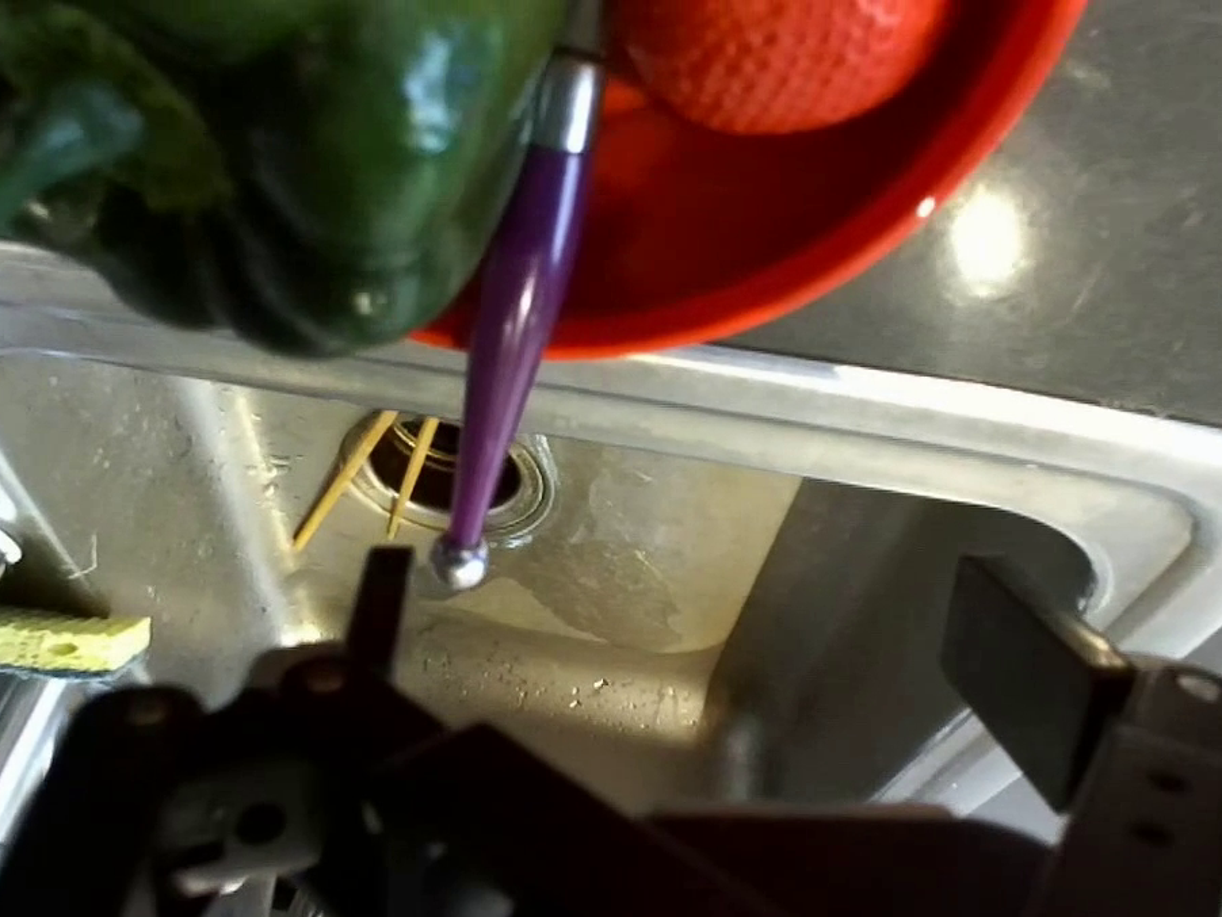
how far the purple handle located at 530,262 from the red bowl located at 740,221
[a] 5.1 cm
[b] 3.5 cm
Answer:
b
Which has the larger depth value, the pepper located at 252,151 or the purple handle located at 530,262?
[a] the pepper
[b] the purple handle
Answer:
b
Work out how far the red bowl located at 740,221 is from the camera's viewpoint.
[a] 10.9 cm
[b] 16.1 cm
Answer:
b
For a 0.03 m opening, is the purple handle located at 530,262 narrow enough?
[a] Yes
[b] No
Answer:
a
